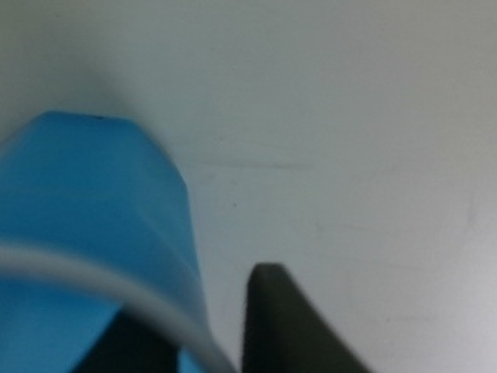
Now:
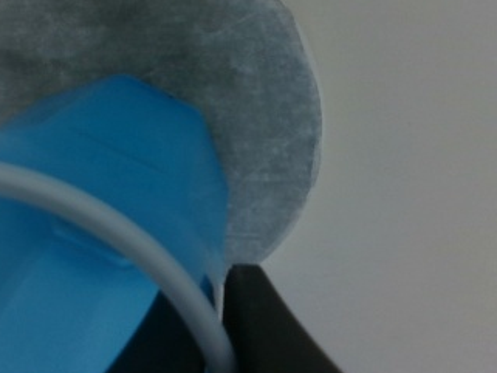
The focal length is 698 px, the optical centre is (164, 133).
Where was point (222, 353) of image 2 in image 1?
on the gripper
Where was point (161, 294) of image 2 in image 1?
on the gripper
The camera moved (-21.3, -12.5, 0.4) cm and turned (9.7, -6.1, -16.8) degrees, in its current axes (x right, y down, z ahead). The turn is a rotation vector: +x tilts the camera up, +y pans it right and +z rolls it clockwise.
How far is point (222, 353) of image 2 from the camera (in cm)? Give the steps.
Same point in image 1: it moves with the camera, so can't triangulate
Estimated depth ≈ 9.3 cm
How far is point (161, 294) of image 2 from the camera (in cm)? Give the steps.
Same point in image 1: it moves with the camera, so can't triangulate
Estimated depth ≈ 10.4 cm
